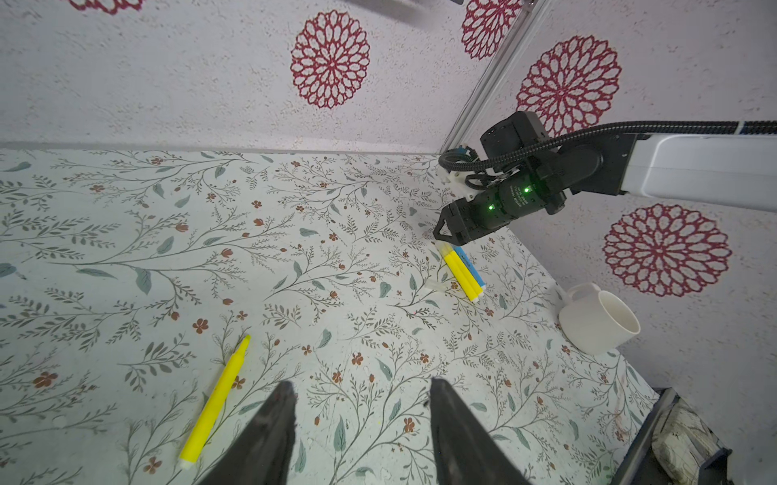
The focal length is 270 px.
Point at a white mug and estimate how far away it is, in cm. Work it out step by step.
Pixel: (601, 321)
Edges: (565, 336), (620, 299)
Size in the image = √((620 − 565)² + (336 − 299)²) = 66 px
Real size ≈ 12.7 cm
Distance from the camera = focal length × real size / size in the image = 270 × 12.7 / 66 = 52.0 cm
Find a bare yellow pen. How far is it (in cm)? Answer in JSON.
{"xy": [215, 399], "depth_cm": 27.3}
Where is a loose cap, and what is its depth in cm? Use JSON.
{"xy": [437, 286], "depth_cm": 48.7}
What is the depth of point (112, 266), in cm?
32.5
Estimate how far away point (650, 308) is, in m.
0.569
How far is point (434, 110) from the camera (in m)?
0.744
